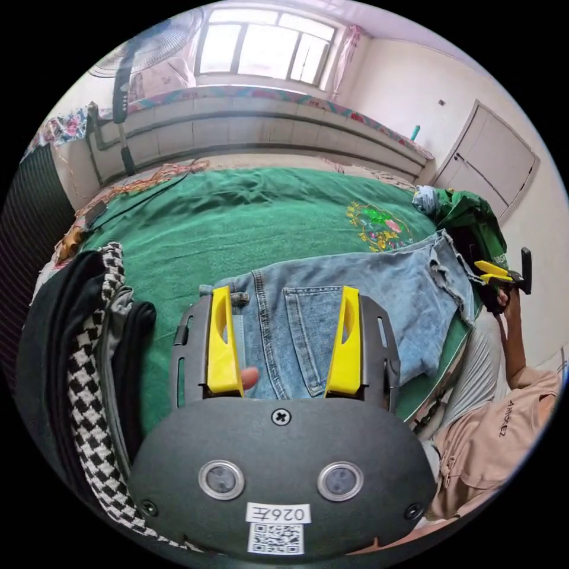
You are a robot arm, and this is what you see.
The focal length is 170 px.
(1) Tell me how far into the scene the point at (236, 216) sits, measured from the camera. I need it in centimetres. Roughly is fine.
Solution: ~49 centimeters
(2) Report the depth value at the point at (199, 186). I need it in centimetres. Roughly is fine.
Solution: ~51 centimeters
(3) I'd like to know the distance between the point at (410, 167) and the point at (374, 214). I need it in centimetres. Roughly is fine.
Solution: ~303 centimeters
